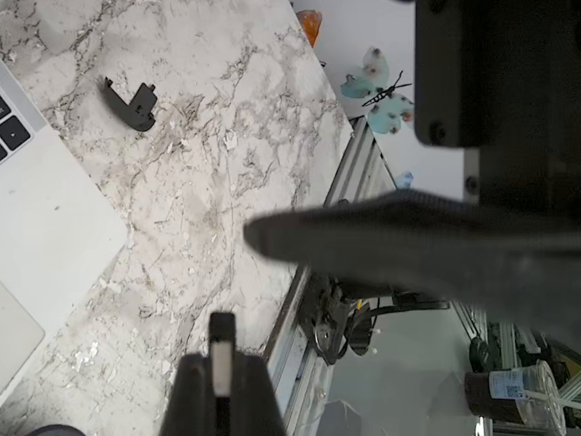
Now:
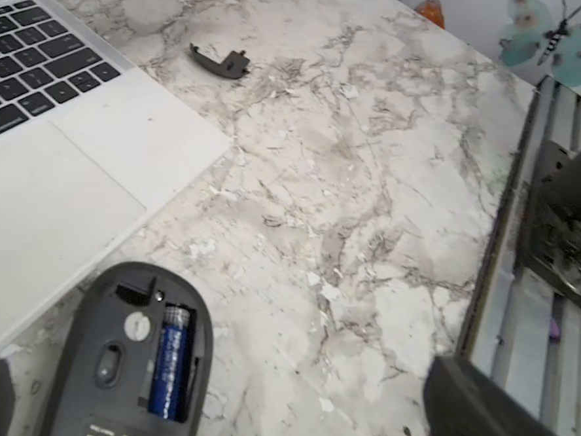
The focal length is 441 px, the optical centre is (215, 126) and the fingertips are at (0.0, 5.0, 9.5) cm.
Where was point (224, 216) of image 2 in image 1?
[108, 314]
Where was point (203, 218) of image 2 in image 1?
[91, 319]
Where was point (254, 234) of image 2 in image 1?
[130, 329]
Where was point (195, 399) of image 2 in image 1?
out of view
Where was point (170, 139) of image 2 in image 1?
[74, 237]
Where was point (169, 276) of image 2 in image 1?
out of view
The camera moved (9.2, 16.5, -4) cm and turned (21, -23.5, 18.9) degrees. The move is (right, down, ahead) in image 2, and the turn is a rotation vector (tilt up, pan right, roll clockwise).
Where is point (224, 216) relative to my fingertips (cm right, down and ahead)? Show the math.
In image 1: (108, 314)
Lens distortion: small
Without the rotation = (108, 314) rotated by (-21, 23.5, -18.9) degrees = (407, 559)
Shift in y = 559 - 216 = 343 px
Pixels from centre = 559 - 126 = 433 px
Depth = (focal length * move down - pixels from centre * move ahead) / shift = (441 * 16.5 - 433 * (-4)) / 343 = (7276.5 - (-1732)) / 343 = 9008.5 / 343 = 26.3 cm
Right of the camera ≈ 0.5 cm
Down from the camera ≈ 5.1 cm
From the fingertips = (right, down, depth) - fingertips = (0.5, 5.1, 26.3) - (0.0, 5.0, 9.5) = (0.5, 0.1, 16.8) cm
If I closed now, would that point be between the fingertips? no
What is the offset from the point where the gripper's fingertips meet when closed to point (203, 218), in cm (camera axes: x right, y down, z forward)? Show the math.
In image 1: (91, 319)
Lens distortion: small
Without the rotation = (91, 319) rotated by (-21, 23.5, -18.9) degrees = (388, 569)
Shift in y = 569 - 218 = 351 px
Pixels from centre = 569 - 126 = 443 px
Depth = (focal length * move down - pixels from centre * move ahead) / shift = (441 * 16.5 - 443 * (-4)) / 351 = (7276.5 - (-1772)) / 351 = 9048.5 / 351 = 25.8 cm
Right of the camera ≈ -0.7 cm
Down from the camera ≈ 5.0 cm
From the fingertips = (right, down, depth) - fingertips = (-0.7, 5.0, 25.8) - (0.0, 5.0, 9.5) = (-0.7, 0.0, 16.3) cm
If I closed now, would that point be between the fingertips? no
